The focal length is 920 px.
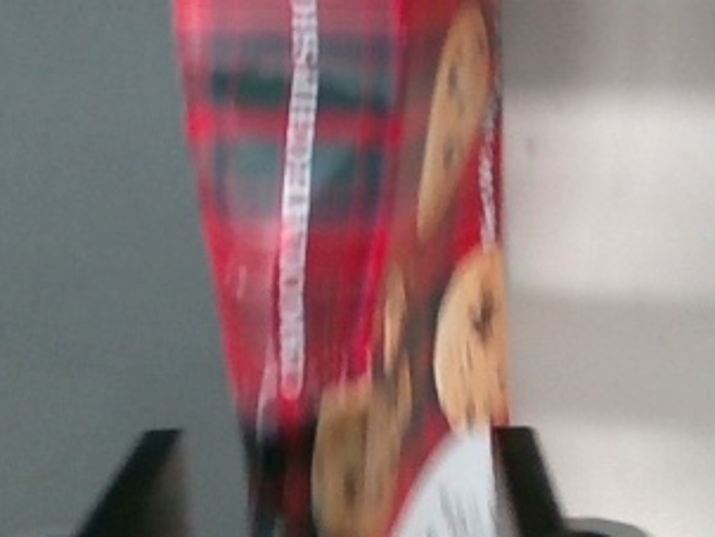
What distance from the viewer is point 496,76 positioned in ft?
0.54

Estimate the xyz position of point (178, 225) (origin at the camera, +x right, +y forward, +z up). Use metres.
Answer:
(-0.039, 0.202, 0.010)

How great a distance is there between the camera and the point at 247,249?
4.65 inches

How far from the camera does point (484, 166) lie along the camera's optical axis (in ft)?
0.53

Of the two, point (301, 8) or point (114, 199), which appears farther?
point (114, 199)

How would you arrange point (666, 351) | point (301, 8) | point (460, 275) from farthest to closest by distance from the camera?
1. point (666, 351)
2. point (460, 275)
3. point (301, 8)

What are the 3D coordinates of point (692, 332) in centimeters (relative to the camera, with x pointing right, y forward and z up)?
(6.5, 17.8, -1.2)

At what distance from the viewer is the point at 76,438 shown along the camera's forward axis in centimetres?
22.9

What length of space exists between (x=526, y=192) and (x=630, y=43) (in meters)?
0.04

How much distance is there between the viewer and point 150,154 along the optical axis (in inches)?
7.79

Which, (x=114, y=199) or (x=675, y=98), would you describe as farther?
(x=114, y=199)

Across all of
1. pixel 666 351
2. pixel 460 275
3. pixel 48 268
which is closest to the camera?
pixel 460 275

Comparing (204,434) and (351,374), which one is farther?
(204,434)

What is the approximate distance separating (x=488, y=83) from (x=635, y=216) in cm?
4.0

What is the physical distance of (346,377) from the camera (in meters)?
0.12

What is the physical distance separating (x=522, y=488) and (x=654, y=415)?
2.64 inches

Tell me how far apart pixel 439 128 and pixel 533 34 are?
1.87 inches

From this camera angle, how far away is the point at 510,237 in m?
0.18

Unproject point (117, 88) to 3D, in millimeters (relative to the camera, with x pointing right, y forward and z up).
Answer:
(-51, 194, 38)

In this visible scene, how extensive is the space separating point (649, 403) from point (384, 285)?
89mm

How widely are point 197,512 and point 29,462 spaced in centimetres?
4.5

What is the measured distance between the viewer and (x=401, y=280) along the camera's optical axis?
0.13 m

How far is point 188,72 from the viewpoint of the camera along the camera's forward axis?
0.12 meters
